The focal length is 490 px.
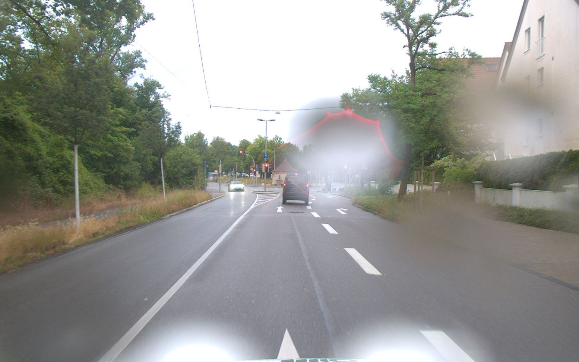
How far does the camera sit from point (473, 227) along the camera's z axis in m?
16.2

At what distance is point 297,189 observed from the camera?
2882cm

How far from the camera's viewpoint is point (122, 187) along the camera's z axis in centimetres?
3265

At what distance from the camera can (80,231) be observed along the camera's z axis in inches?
492

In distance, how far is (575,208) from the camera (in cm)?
1635

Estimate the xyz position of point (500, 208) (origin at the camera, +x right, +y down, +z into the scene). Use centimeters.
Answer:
(833, 119, 1970)

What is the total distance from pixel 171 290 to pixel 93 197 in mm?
21858

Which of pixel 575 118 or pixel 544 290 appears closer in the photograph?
pixel 544 290

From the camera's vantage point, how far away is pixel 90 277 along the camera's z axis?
780 cm

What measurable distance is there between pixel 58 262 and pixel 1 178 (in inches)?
458

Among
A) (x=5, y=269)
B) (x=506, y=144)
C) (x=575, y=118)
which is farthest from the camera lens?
(x=506, y=144)

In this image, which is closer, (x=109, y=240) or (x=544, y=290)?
(x=544, y=290)

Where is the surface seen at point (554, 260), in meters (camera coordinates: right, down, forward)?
(5.17, 1.56, 9.68)

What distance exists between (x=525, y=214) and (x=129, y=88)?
3280 centimetres

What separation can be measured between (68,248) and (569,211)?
1455cm

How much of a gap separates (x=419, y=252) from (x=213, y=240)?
15.9 feet

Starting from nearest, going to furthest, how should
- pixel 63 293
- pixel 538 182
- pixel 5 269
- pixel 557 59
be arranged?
1. pixel 63 293
2. pixel 5 269
3. pixel 538 182
4. pixel 557 59

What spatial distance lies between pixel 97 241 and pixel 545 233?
41.0 feet

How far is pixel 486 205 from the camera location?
2163 centimetres

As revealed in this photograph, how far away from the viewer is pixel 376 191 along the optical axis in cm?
2917

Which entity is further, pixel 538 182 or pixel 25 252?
pixel 538 182

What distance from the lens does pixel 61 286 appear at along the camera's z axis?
7075 millimetres

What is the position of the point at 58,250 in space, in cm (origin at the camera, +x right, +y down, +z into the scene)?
(-499, 147, 1031)
